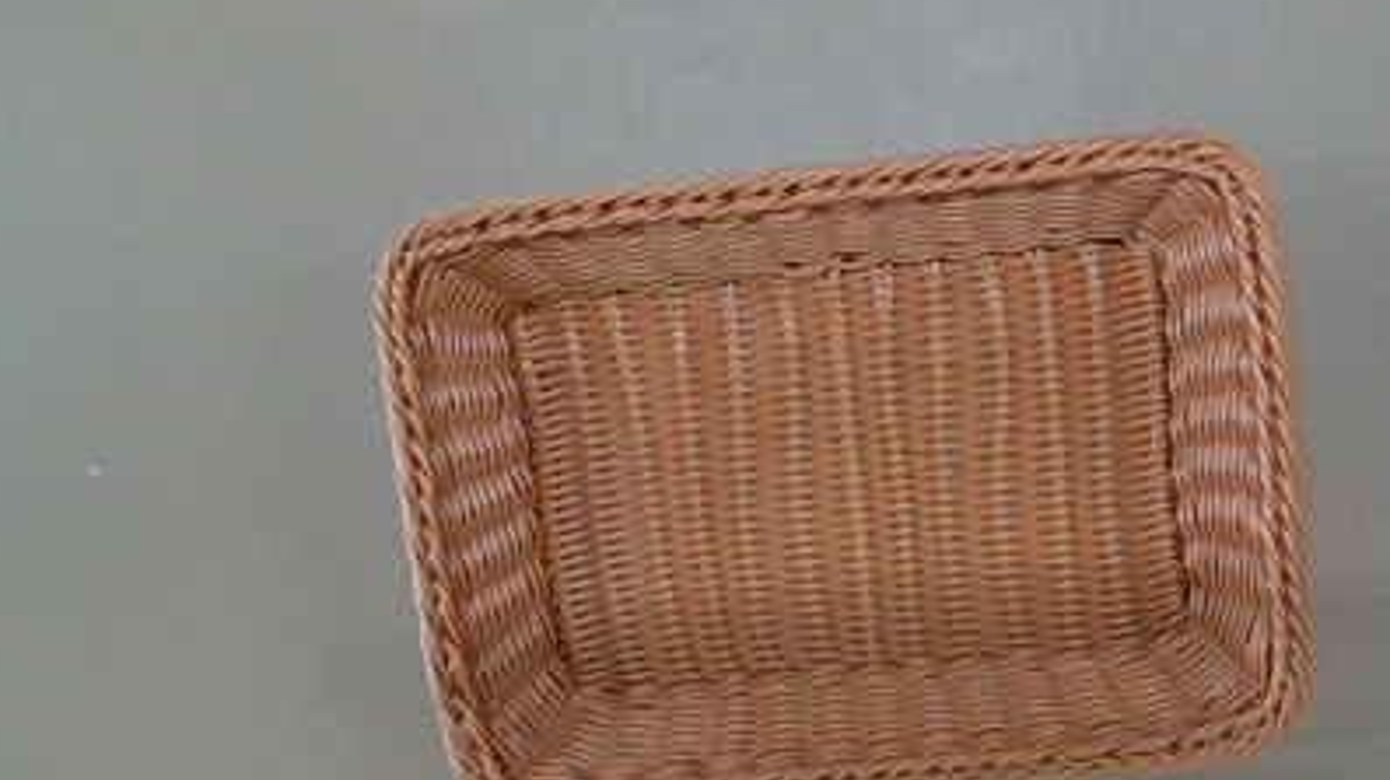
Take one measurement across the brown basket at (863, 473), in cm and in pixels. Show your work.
Physical span: about 33.1 cm
Edge pixels: (408, 523), (1290, 437)
Span in the image = sqrt((1290 - 408)^2 + (523 - 437)^2) = 886 px
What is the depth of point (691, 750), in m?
0.553
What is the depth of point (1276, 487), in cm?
50.4
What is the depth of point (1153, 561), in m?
0.584
